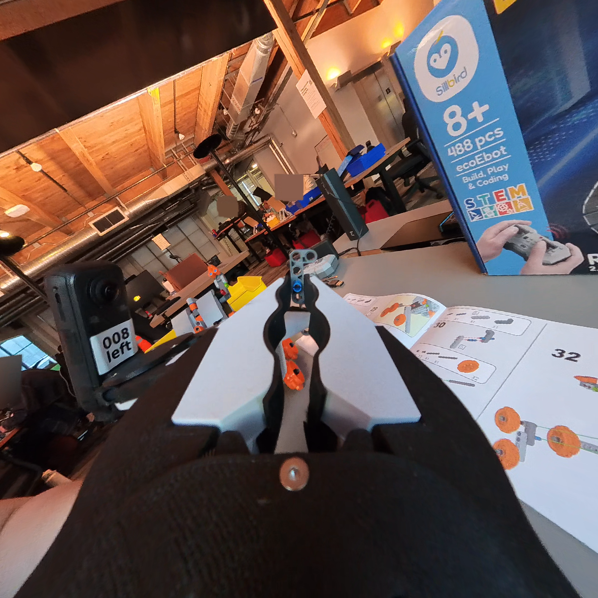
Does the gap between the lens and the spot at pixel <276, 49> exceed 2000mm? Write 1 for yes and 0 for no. 1
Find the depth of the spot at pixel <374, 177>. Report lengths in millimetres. Roughly 4121mm from the viewpoint.
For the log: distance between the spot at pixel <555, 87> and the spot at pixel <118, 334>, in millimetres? About 332mm.
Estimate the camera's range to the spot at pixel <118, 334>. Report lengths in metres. That's 0.195m.
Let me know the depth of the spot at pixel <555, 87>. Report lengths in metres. 0.148m from the camera.
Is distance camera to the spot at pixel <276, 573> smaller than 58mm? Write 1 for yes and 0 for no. 1
